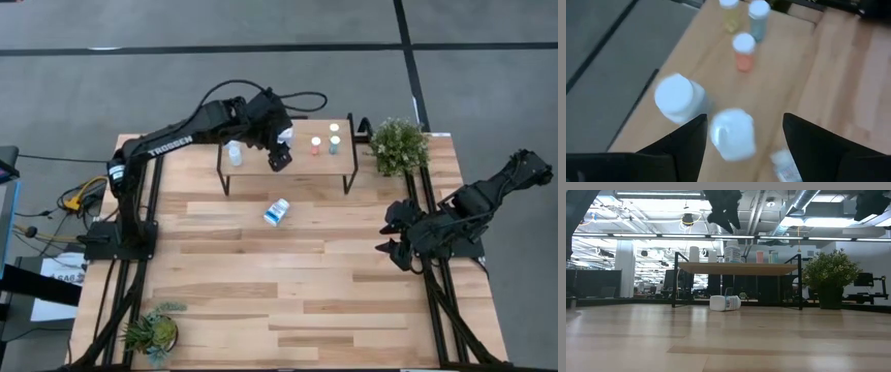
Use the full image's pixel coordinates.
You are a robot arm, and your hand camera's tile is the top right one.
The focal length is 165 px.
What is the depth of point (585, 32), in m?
1.503
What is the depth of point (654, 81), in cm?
25.4
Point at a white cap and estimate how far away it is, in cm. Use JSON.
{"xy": [675, 97], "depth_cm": 15.5}
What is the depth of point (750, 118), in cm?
14.7
